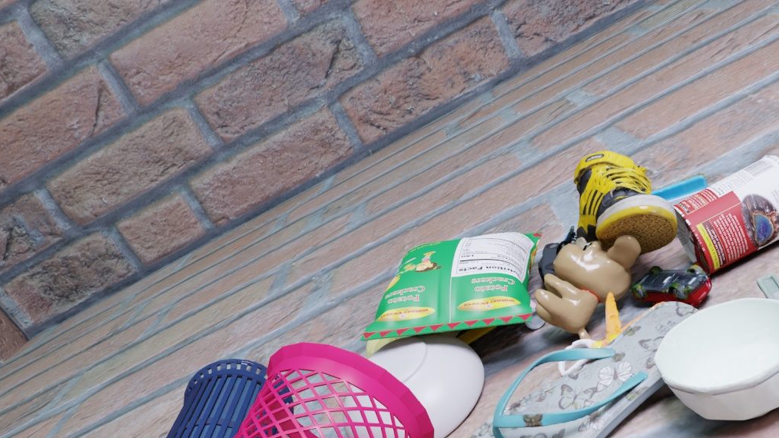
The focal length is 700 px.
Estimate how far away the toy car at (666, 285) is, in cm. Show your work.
Edges: (632, 285), (710, 291)
True size across the line of sight ~ 8.3 cm
Size in the image = sqrt((710 - 632)**2 + (291 - 285)**2) = 78 px
Depth = focal length * true size / size in the image = 700 * 8.3 / 78 = 74.5 cm
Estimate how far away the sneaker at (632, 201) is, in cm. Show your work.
Edges: (578, 221), (677, 221)
True size across the line of sight ~ 11.4 cm
Size in the image = 677 - 578 = 99 px
Depth = focal length * true size / size in the image = 700 * 11.4 / 99 = 80.6 cm
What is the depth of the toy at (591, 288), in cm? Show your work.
Edges: (627, 235), (570, 332)
True size across the line of sight ~ 12.5 cm
Size in the image = sqrt((627 - 570)**2 + (332 - 235)**2) = 113 px
Depth = focal length * true size / size in the image = 700 * 12.5 / 113 = 77.4 cm
